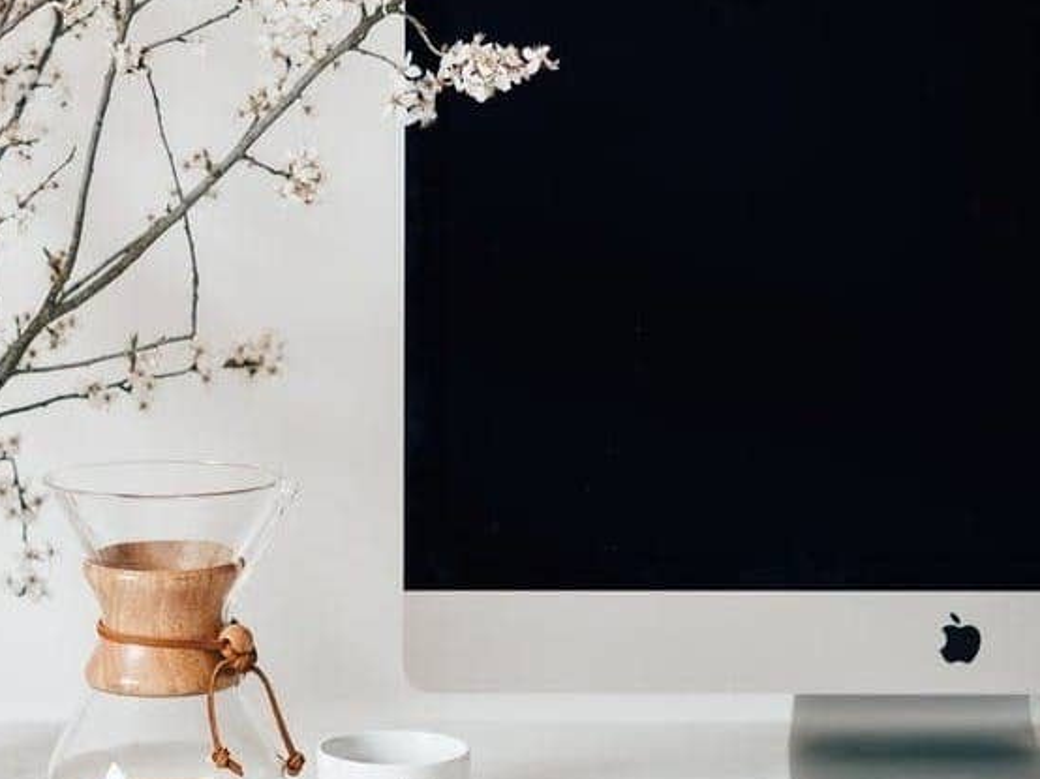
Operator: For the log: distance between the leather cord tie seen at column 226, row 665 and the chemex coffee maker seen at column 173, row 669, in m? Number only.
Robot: 0.03
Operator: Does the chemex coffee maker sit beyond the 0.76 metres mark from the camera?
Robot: Yes
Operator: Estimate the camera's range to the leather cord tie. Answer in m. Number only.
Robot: 1.69
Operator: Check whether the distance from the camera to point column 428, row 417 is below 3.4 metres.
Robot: Yes
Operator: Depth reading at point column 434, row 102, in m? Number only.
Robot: 1.71
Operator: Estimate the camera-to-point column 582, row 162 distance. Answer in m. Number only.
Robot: 1.73
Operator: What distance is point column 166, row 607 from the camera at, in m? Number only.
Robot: 1.68
